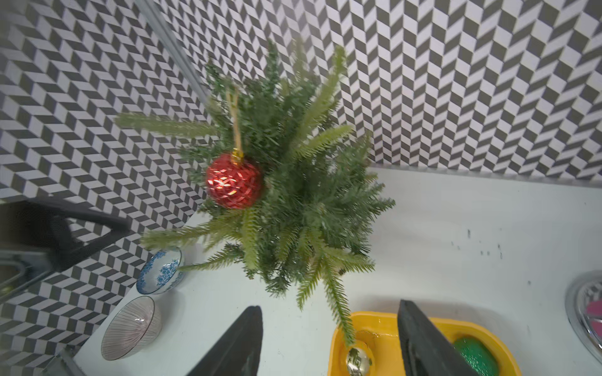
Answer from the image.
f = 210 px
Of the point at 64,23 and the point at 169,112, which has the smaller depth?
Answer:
point at 64,23
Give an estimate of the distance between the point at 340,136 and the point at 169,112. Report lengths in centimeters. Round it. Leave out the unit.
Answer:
67
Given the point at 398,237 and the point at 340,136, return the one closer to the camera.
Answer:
point at 340,136
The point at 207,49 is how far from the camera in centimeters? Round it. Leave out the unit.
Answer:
59
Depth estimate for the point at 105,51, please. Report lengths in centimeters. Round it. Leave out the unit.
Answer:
52
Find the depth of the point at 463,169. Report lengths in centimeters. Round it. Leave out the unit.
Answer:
53
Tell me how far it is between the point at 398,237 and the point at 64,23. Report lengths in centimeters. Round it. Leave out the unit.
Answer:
86
